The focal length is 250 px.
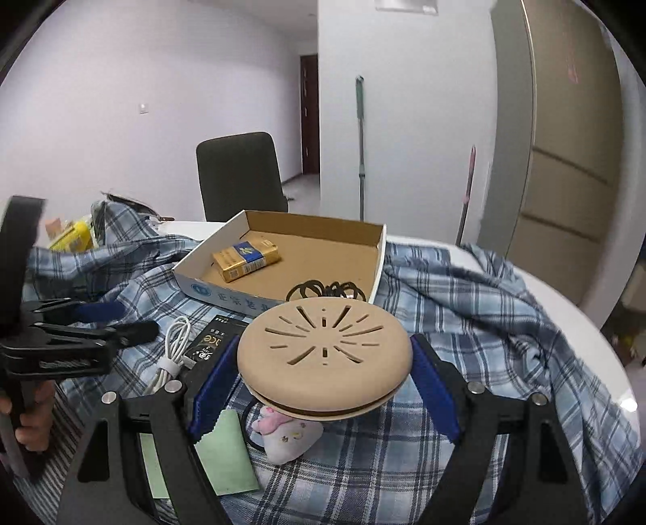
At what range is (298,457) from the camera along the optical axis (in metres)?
0.142

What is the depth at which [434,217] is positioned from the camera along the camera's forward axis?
1.275m

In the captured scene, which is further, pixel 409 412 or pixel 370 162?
pixel 370 162

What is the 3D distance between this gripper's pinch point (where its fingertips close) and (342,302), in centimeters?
2.3

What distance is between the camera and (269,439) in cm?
13.4

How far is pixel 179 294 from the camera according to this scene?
298mm

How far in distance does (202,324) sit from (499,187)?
4.094ft

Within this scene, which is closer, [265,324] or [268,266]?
[265,324]

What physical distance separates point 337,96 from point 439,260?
3.839ft

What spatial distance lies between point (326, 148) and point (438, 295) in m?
1.228

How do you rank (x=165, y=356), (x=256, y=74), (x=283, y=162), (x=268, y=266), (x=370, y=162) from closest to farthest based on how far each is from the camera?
(x=165, y=356) → (x=268, y=266) → (x=370, y=162) → (x=256, y=74) → (x=283, y=162)

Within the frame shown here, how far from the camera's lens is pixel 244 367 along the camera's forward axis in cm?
9.3

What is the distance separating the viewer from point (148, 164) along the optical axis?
1412 millimetres

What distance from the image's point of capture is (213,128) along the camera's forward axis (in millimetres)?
1955

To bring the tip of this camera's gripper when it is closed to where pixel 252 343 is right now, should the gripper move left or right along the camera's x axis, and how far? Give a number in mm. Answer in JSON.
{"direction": "left", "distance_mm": 31}

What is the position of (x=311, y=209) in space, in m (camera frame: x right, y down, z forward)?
(-0.122, -0.690, 2.780)

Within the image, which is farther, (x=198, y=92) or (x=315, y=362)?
(x=198, y=92)

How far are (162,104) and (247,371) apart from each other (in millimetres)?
2177

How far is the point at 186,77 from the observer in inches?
54.94

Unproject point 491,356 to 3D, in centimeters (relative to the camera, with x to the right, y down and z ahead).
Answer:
(17.4, 8.9, 20.0)

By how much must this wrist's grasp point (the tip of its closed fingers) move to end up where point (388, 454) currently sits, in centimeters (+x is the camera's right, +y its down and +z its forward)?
(4.8, 9.9, 1.1)

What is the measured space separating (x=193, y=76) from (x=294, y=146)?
228.1cm

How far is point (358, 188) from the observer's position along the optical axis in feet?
4.386

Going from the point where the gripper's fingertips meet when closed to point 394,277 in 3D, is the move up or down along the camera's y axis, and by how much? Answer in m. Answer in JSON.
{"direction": "up", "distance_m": 0.026}

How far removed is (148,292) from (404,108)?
1308 mm

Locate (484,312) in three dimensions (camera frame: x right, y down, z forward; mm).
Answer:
(178, 47, 226)

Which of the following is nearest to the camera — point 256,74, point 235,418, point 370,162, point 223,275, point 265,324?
point 265,324
